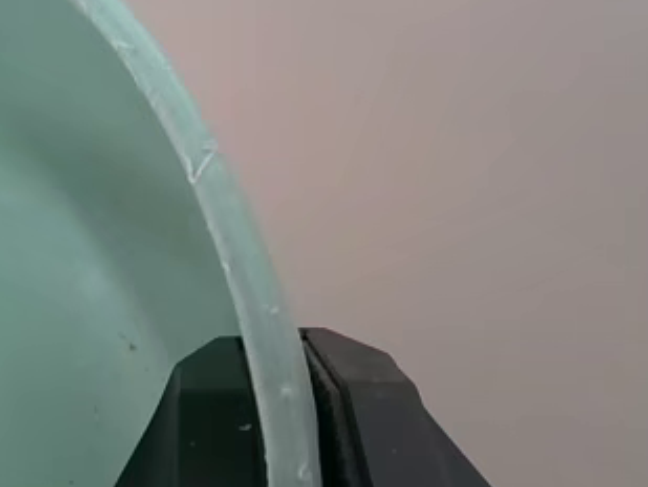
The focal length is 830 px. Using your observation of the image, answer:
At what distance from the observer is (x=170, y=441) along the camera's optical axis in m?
0.07

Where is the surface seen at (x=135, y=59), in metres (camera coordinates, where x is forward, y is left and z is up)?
(0.069, 0.016, 0.015)

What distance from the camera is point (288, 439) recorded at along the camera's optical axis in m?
0.07

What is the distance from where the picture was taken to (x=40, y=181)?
0.11 metres

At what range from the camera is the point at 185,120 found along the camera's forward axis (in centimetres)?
7.0

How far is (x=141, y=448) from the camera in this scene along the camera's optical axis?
6.7 centimetres

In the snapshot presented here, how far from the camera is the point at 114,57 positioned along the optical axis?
0.246 ft

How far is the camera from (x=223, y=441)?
66mm

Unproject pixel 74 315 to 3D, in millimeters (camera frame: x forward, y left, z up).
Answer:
(114, 35, -10)

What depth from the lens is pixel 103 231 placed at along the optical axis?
0.356ft

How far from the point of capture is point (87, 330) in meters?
0.11
